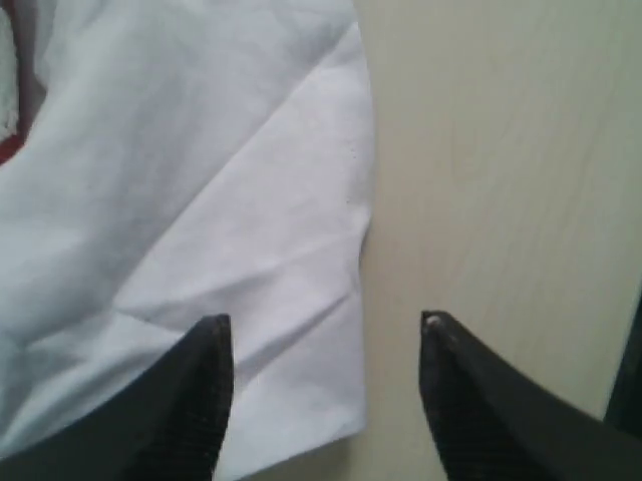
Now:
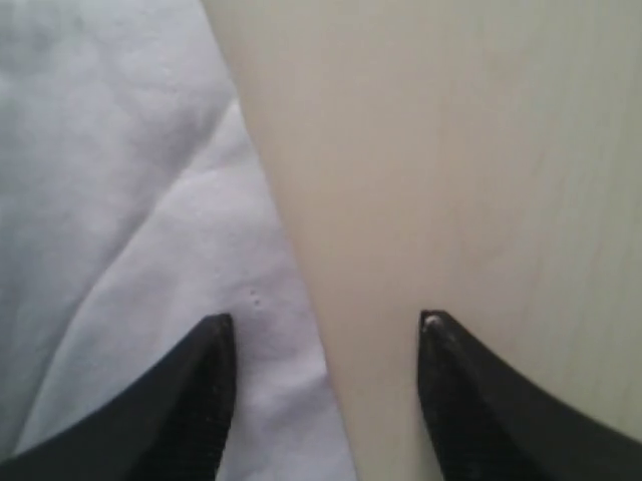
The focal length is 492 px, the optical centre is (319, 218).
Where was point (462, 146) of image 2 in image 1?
[466, 107]
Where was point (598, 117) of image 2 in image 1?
[547, 105]
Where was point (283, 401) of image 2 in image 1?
[318, 256]
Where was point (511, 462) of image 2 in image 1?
on the gripper
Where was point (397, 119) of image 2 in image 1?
[430, 83]
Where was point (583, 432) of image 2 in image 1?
on the gripper
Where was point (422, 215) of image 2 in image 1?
[434, 146]
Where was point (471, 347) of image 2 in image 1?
on the gripper
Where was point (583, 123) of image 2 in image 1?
[538, 107]
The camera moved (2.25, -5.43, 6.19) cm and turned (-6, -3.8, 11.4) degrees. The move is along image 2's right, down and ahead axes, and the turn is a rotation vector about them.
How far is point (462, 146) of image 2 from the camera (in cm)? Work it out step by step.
Same point in image 1: (466, 107)
Lens distortion: small
Corrected for the turn = (466, 107) rotated by (6, 3.8, -11.4) degrees = (476, 16)
Disparity in y = 16 - 146 = -130 px
Pixels from centre = 16 - 218 = -202 px
Depth = (focal length × move down - pixels from centre × move ahead) / disparity = (492 × (-5.43) - (-202) × 6.19) / (-130) = (-2671.56 - (-1250.38)) / (-130) = -1421.18 / (-130) = 10.9 cm
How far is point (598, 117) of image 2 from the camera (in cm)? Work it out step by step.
Same point in image 1: (547, 105)
Lens distortion: small
Corrected for the turn = (547, 105) rotated by (6, 3.8, -11.4) degrees = (562, -5)
Disparity in y = -5 - 117 = -122 px
Pixels from centre = -5 - 218 = -223 px
Depth = (focal length × move down - pixels from centre × move ahead) / disparity = (492 × (-5.43) - (-223) × 6.19) / (-122) = (-2671.56 - (-1380.37)) / (-122) = -1291.19 / (-122) = 10.6 cm
